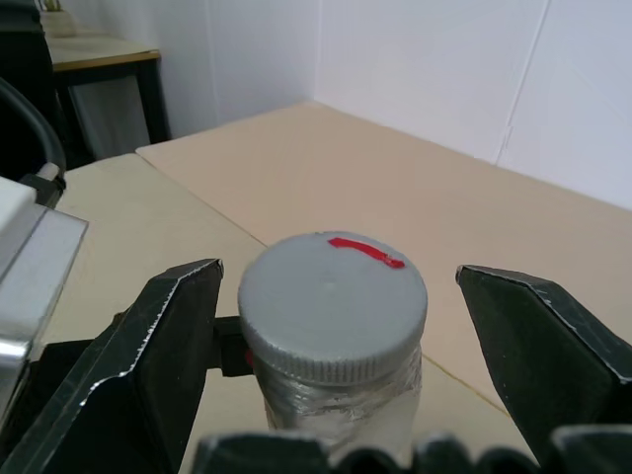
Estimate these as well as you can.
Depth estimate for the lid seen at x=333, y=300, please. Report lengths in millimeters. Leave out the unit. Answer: 86
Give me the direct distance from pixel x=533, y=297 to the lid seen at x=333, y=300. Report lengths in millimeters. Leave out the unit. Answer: 39
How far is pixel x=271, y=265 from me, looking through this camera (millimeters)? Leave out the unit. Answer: 95
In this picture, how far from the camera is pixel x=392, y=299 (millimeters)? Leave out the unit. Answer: 88
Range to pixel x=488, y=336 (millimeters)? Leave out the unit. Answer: 86
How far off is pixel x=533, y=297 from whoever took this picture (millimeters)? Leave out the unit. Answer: 72
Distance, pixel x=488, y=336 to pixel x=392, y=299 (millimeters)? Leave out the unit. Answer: 23
